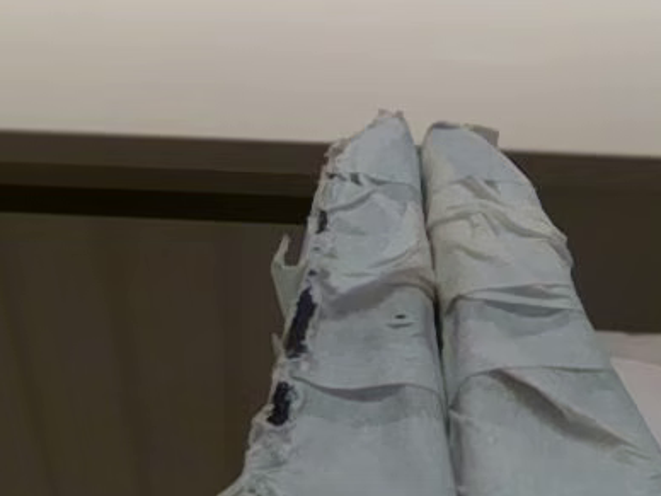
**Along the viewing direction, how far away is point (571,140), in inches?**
Approx. 15.4 in.

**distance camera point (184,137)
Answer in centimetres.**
Approx. 38.3 cm.

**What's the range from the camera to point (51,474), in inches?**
Approx. 20.5 in.

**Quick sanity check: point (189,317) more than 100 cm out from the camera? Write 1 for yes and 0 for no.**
0

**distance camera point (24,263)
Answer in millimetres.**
Approx. 424 mm.

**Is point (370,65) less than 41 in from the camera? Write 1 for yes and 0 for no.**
1

